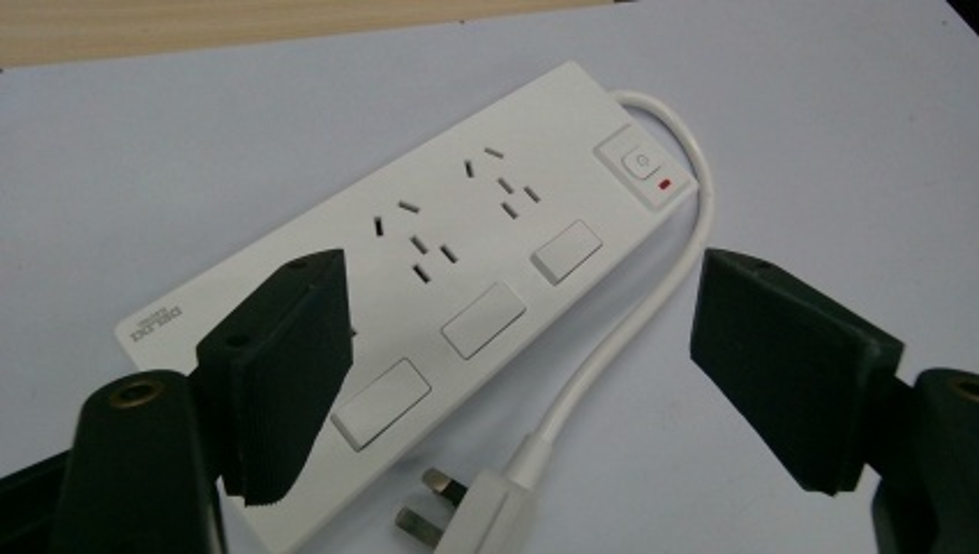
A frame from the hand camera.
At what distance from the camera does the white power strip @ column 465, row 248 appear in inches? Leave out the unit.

7.2

